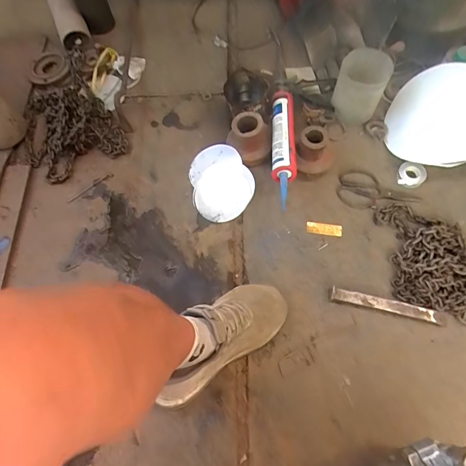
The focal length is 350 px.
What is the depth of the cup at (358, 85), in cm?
84.3
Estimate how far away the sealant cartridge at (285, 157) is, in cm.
80.4
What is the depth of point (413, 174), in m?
0.805
